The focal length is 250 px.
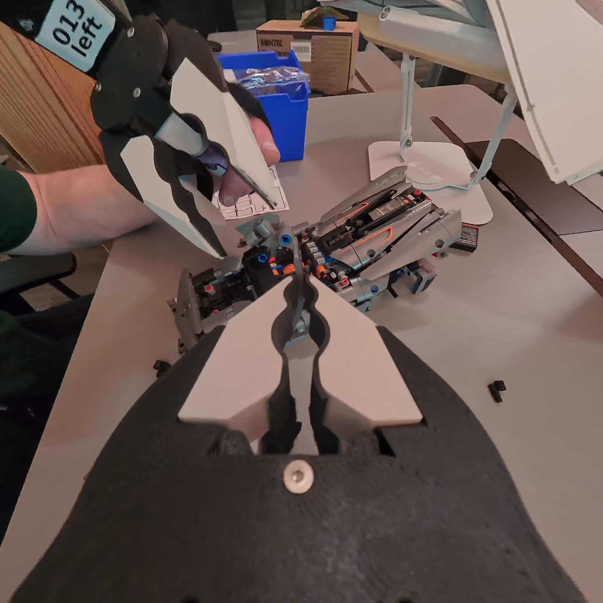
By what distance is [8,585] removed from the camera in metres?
0.17

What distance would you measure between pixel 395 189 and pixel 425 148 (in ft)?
0.93

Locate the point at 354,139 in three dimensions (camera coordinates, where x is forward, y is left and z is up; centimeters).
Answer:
(49.5, -10.3, 31.7)

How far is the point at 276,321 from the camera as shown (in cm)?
9.7

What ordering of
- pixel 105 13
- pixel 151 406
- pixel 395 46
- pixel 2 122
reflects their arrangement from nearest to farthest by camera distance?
pixel 151 406, pixel 105 13, pixel 395 46, pixel 2 122

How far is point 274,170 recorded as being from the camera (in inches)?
17.36

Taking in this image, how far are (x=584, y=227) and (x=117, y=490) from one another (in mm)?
535

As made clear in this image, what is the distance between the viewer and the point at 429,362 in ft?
0.82

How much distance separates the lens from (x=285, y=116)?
0.39 metres

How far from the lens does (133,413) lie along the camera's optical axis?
0.06 metres

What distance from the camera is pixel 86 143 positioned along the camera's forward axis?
539 mm

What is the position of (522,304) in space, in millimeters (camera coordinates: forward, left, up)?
(282, -246, -4)

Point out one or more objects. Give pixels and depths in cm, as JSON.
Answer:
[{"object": "pale table", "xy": [489, 391], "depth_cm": 23.3}, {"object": "blue bin", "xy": [287, 104], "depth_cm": 37.5}, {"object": "half-built grey car model", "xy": [342, 258], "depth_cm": 24.2}, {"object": "stand", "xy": [434, 169], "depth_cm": 41.5}]

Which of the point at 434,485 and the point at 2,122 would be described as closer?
the point at 434,485

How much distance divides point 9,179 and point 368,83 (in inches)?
39.27

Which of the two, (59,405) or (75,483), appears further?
(59,405)

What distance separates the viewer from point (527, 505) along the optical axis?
0.615 ft
